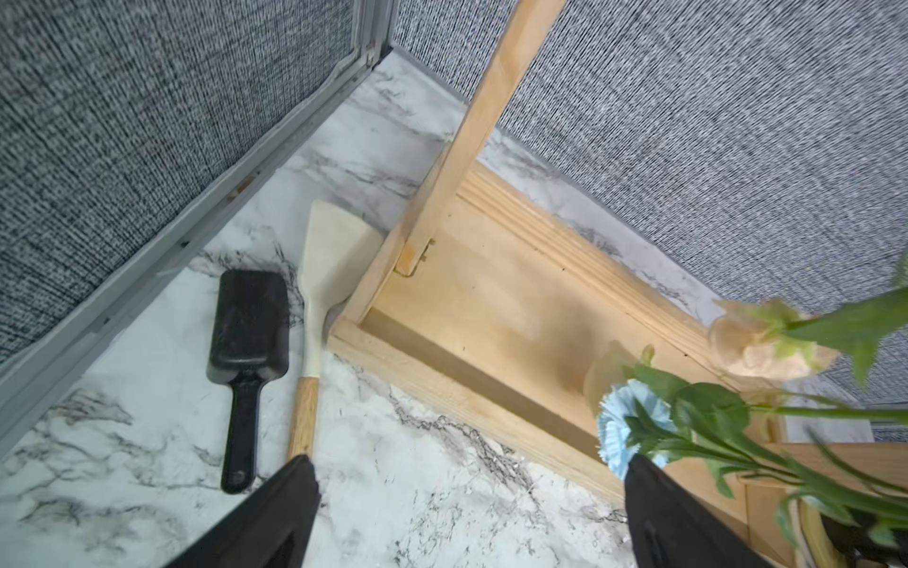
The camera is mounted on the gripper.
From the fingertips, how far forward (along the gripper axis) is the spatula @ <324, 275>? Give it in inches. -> 7.1 inches.
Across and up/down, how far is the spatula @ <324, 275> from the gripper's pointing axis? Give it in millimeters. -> Left 117 millimeters; down 22 millimeters.
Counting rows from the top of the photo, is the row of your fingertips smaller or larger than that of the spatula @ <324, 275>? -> Larger.
